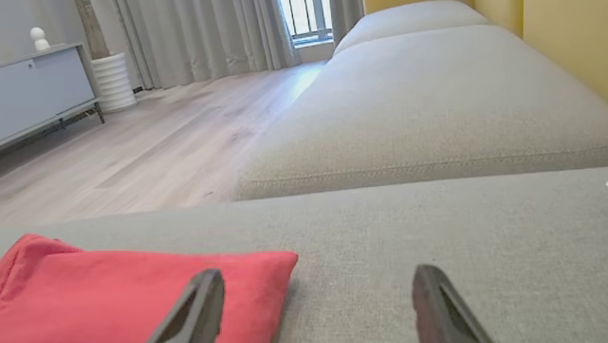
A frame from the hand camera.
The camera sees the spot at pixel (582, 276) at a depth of 10.1 inches.
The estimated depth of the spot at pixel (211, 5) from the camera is 152.2 inches.
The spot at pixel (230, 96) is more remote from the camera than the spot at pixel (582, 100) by 99.1 inches.
